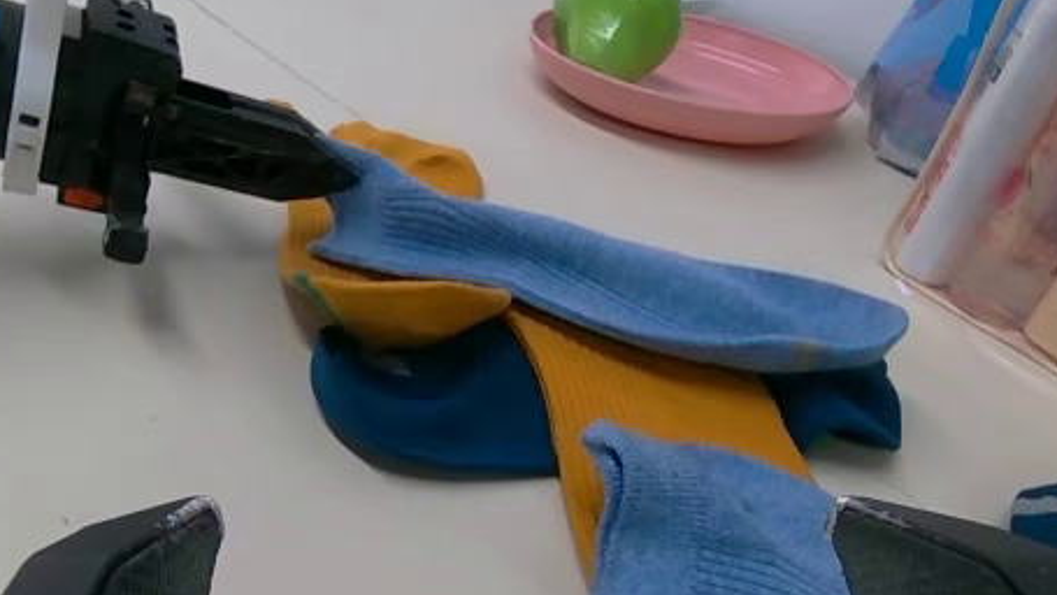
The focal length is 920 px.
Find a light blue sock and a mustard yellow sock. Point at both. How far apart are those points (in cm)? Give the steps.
Light blue sock: at (746, 319), depth ≈ 32.6 cm
Mustard yellow sock: at (598, 377), depth ≈ 29.8 cm
Gap across the image ≈ 6.2 cm
Depth gap = 32.6 - 29.8 = 2.8 cm
Total distance = √(gap across the image² + depth gap²) = √(6.2² + 2.8²) = 6.8 cm
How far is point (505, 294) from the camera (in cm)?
30.1
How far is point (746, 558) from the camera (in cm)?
22.7
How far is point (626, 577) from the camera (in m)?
0.221
